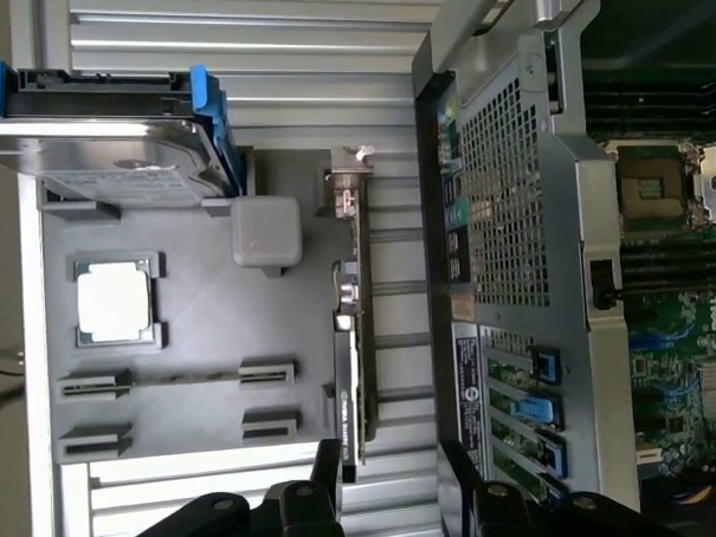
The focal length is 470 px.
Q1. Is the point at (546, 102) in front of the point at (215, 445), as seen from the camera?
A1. yes

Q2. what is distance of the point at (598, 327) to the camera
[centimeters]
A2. ~18.0 centimetres

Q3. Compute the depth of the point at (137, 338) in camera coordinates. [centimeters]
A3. ~29.8 centimetres

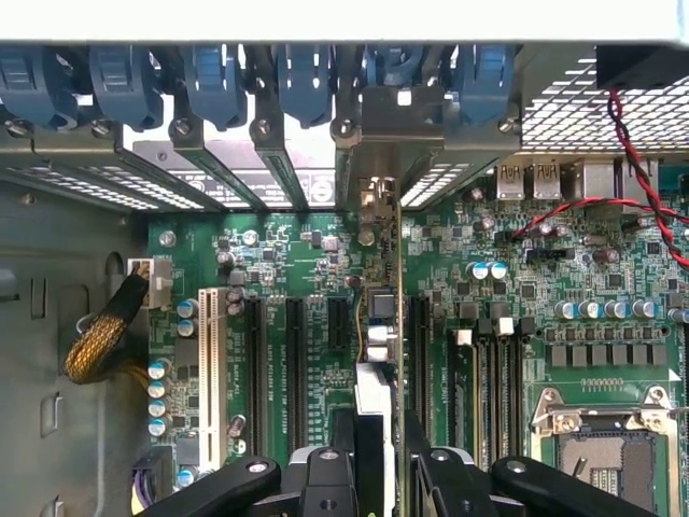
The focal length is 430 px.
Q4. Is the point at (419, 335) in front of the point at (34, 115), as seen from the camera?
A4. no

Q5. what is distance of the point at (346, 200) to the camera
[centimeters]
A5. ~18.6 centimetres

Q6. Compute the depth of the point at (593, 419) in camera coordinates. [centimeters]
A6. ~21.3 centimetres

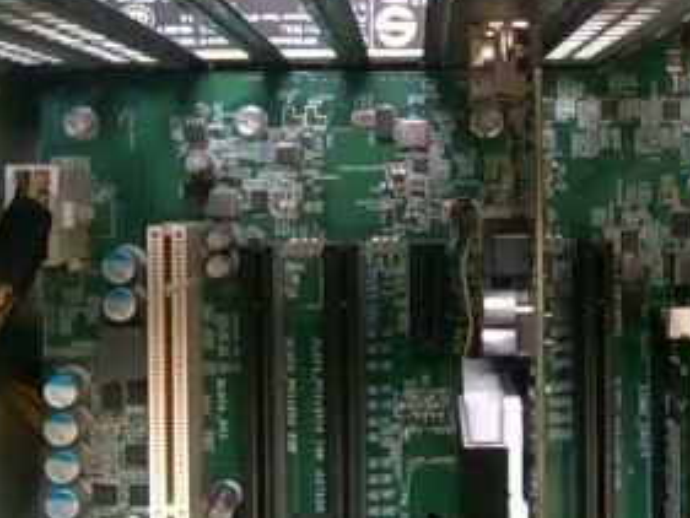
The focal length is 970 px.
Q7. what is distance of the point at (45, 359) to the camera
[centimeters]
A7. ~24.8 centimetres

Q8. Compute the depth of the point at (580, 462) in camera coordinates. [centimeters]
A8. ~23.9 centimetres

